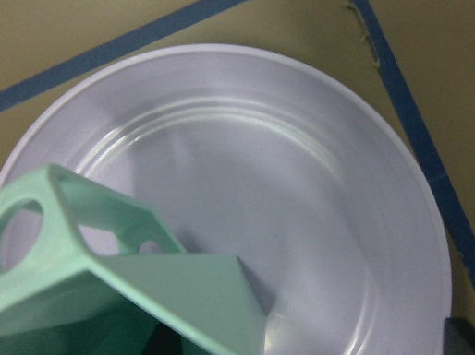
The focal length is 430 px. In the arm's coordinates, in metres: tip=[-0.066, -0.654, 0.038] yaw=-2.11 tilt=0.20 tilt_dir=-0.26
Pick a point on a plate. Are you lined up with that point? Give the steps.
Plate: at (261, 160)
Where the gripper would land: (308, 307)
Gap right in the picture ≈ -0.020 m
Gap up in the picture ≈ 0.068 m
Picture right, in the arm's axes = (cos(yaw), sin(yaw)) = (cos(-2.11), sin(-2.11)) = (-0.513, -0.858)
Picture up, in the arm's axes = (-sin(yaw), cos(yaw)) = (0.858, -0.513)
Move = gap right · picture right + gap up · picture up = -0.020 · (-0.513, -0.858) + 0.068 · (0.858, -0.513) = (0.069, -0.018) m
Goal = tip + move = (-0.066, -0.654) + (0.069, -0.018) = (0.003, -0.672) m
Distance to move = √(0.069² + (-0.018)²) = 0.071 m
Lined up (within 0.02 m)? 0.071 ≥ 0.02, so no
